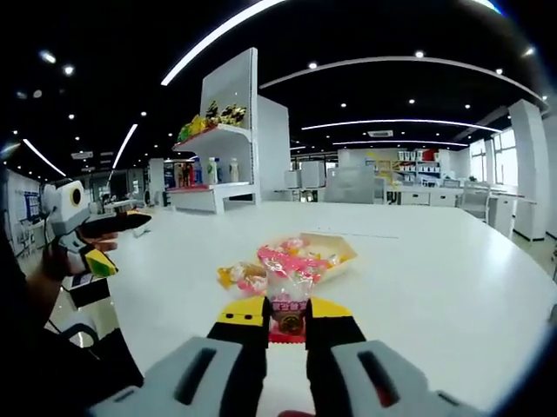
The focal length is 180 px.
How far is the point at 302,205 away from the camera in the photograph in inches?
46.15

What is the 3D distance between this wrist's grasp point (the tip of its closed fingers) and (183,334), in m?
0.178

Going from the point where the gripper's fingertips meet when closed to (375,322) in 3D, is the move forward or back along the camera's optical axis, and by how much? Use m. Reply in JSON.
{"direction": "forward", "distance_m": 0.050}

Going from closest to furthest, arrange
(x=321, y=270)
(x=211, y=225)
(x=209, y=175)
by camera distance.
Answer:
(x=321, y=270) < (x=211, y=225) < (x=209, y=175)

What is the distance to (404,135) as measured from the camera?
4839 millimetres

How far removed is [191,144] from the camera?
47.64 inches

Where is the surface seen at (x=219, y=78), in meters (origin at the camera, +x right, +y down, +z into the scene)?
(-0.608, -1.198, 1.283)

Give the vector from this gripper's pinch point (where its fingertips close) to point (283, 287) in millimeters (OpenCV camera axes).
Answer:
(-13, -10, -27)

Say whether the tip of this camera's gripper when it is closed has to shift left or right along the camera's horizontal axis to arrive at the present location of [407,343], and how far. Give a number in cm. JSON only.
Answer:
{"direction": "right", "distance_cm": 12.3}

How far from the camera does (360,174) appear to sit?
4.823 ft

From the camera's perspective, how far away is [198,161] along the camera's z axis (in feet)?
3.942

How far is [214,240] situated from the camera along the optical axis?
0.552 meters

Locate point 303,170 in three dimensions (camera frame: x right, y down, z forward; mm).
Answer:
(254, -582, 2705)

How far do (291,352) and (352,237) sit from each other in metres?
0.409

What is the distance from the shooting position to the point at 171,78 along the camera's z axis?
1.715 metres

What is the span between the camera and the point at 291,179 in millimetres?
2837

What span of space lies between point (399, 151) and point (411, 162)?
1.841 feet

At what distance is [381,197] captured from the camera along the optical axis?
2.100 metres

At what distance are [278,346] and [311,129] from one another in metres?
5.458

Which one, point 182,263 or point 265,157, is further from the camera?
point 265,157

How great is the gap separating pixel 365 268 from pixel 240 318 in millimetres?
309

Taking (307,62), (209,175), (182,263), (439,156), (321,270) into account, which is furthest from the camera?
(439,156)

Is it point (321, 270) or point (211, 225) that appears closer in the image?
point (321, 270)

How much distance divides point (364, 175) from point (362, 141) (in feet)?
14.970

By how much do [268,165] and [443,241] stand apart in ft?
9.932

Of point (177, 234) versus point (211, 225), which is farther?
point (211, 225)

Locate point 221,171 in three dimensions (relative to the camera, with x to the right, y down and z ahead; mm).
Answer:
(-482, -283, 1290)
